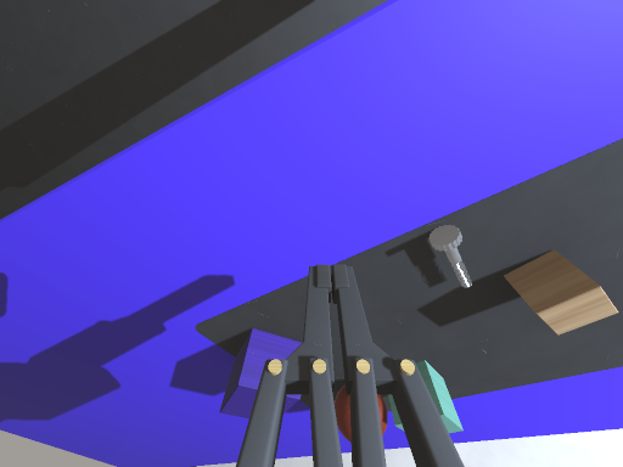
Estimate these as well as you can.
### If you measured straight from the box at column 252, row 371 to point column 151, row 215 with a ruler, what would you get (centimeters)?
Approximately 15.4 centimeters

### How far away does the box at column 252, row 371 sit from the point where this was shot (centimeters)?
Approximately 21.5 centimeters

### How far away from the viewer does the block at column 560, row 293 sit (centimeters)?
Approximately 16.1 centimeters

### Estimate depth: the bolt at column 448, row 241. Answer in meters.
Approximately 0.156 meters

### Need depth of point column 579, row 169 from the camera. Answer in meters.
Approximately 0.144 meters

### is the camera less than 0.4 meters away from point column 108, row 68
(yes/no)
No

